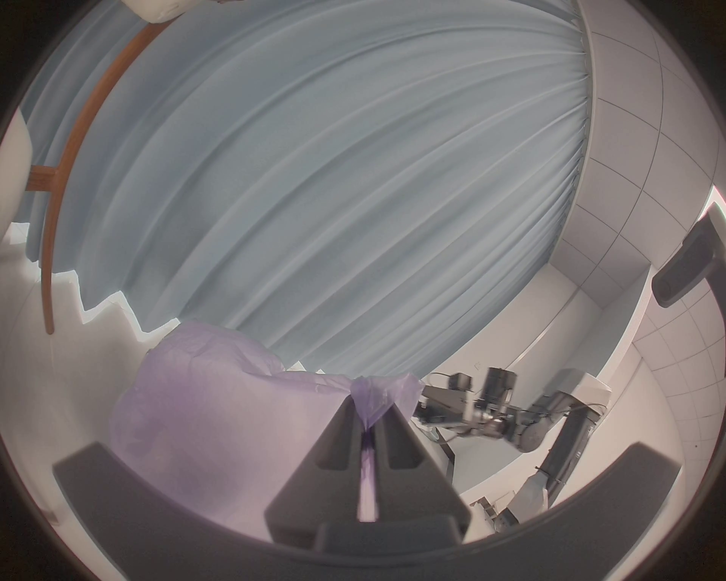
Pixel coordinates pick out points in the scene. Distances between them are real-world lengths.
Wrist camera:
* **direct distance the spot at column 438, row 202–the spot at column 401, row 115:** 28.9 cm
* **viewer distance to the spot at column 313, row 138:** 31.8 cm
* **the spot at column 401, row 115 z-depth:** 42.1 cm
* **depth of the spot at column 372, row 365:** 129.2 cm
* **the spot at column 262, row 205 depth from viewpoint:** 40.8 cm
